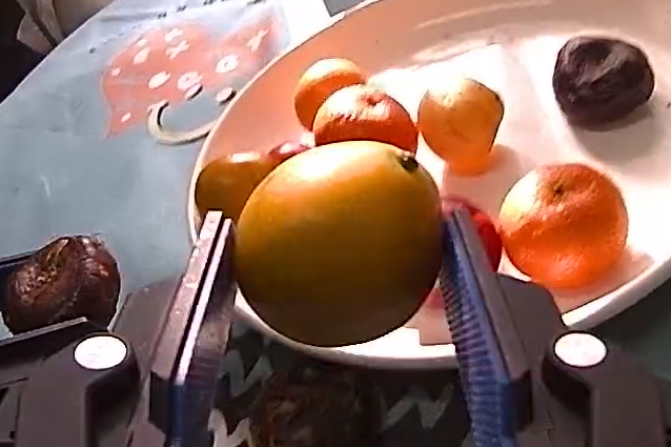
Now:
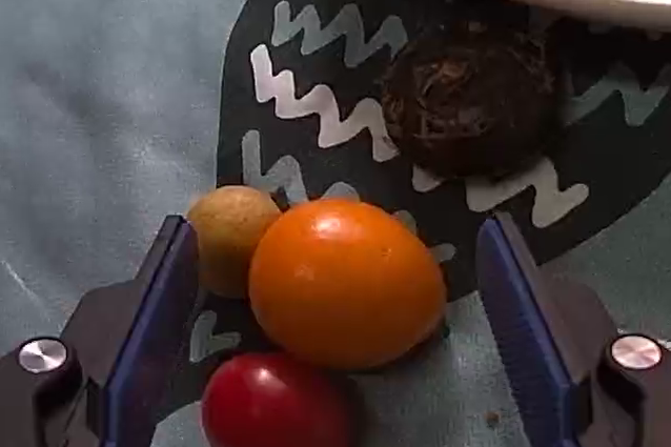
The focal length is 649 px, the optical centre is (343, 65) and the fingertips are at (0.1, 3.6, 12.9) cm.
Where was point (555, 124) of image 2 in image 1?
[371, 430]
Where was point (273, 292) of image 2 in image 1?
out of view
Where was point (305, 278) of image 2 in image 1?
out of view
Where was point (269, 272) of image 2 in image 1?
out of view
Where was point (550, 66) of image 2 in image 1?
[359, 395]
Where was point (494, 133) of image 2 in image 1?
[321, 444]
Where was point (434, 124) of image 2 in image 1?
[279, 440]
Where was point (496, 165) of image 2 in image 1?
out of view
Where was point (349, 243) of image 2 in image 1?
out of view
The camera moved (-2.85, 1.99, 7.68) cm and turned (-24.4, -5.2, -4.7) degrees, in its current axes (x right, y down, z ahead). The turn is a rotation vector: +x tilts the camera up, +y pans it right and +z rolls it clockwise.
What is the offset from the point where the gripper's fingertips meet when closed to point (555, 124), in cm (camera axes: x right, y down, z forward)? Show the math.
Same point in image 1: (371, 430)
Lens distortion: too large to triangulate
Depth by eye ≈ 15.1 cm
Right of the camera ≈ 5.1 cm
Down from the camera ≈ 1.4 cm
Offset = (right, down, depth) - fingertips = (5.1, 1.4, 15.1) - (0.1, 3.6, 12.9) = (5.0, -2.2, 2.2) cm
Between the fingers? no
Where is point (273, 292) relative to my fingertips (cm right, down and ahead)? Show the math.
Same point in image 1: out of view, so can't triangulate
Depth by eye ≈ 11.9 cm
Right of the camera ≈ -1.3 cm
Down from the camera ≈ 4.4 cm
Offset = (right, down, depth) - fingertips = (-1.3, 4.4, 11.9) - (0.1, 3.6, 12.9) = (-1.4, 0.8, -1.0) cm
Between the fingers? yes
